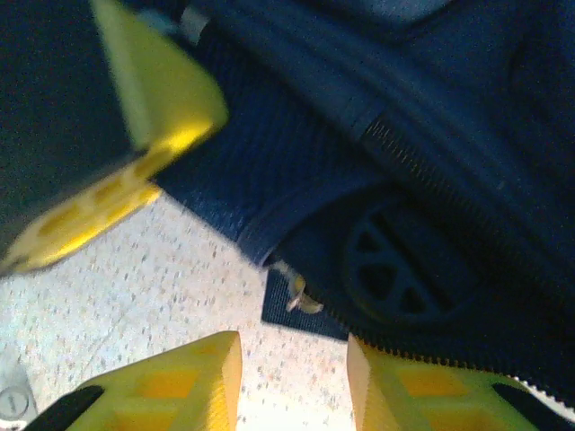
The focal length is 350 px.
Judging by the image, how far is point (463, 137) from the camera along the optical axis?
8.1cm

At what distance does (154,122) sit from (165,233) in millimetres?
174

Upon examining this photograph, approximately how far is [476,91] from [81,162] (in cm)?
9.2

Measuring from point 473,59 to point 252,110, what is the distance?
0.197ft

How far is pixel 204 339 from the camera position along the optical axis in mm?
85

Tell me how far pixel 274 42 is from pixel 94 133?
0.185 feet

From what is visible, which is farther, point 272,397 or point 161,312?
point 161,312

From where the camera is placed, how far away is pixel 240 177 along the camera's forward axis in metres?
0.091

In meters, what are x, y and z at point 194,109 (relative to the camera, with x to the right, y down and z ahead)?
(-0.023, -0.026, 0.084)

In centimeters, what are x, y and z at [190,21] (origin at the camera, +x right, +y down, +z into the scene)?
(-3.0, -6.0, 10.6)

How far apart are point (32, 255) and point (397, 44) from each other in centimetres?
10.2

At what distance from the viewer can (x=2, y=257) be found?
0.062m

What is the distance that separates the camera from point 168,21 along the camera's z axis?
4.20 inches

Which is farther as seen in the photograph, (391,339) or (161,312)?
(161,312)

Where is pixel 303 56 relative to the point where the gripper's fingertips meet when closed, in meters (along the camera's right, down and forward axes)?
(0.003, -0.079, 0.002)

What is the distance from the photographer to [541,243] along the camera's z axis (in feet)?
0.246

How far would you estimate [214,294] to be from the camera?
0.216m

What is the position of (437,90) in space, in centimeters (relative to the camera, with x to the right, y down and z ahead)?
(3.7, -3.2, 8.7)

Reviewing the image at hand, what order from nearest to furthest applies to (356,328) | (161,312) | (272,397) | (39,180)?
1. (39,180)
2. (356,328)
3. (272,397)
4. (161,312)

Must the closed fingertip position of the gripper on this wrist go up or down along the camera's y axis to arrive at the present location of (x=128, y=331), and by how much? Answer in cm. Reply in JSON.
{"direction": "down", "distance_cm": 4.0}

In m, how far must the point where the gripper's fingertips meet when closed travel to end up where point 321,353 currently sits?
0.106

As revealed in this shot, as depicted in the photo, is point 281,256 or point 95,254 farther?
point 95,254

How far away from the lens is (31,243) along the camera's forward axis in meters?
0.067

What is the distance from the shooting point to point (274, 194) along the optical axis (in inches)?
3.48

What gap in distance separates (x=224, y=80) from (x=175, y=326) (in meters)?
0.169

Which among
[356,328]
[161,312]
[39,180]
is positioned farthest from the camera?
[161,312]

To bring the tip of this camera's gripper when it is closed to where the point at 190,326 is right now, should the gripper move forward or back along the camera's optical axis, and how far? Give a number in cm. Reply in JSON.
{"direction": "forward", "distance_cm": 12.5}
